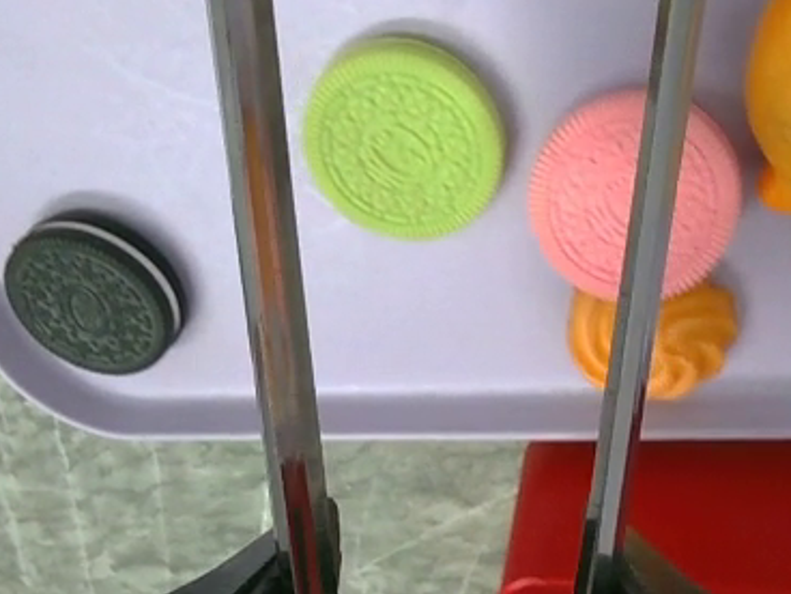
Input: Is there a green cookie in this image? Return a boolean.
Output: true
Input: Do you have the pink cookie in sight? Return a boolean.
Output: true
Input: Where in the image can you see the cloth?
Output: not found
